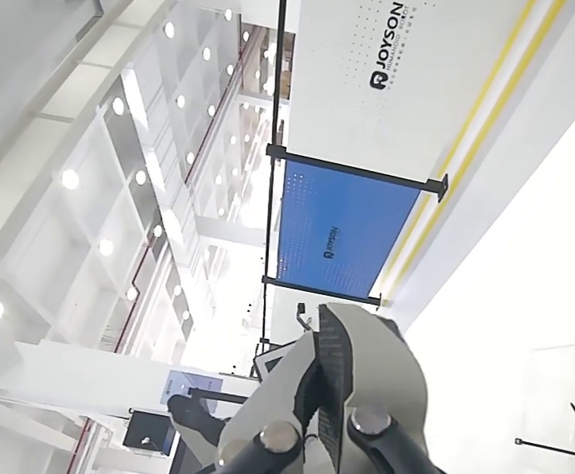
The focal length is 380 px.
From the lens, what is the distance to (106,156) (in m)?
3.81

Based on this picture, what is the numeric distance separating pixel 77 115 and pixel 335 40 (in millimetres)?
2053

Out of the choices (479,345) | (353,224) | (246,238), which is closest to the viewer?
(479,345)

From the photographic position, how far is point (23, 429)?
2887mm

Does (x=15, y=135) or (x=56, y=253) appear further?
(x=56, y=253)

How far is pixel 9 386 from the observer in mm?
2300

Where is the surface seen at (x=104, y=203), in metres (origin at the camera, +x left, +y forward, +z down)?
(1.698, 3.862, -0.283)

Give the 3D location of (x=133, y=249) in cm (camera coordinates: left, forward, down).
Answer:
(166.6, 438.9, 16.6)

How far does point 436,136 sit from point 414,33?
50.5 centimetres

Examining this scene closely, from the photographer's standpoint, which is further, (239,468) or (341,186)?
(341,186)

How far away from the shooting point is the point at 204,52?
5459 millimetres

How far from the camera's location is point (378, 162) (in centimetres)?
216.5

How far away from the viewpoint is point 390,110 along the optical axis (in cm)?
193.6

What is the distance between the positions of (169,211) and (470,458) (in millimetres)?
4668

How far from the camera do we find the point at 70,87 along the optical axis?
315.4 centimetres

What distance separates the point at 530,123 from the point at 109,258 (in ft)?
12.53

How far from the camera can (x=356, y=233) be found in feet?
8.45

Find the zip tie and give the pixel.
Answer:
[567,451]
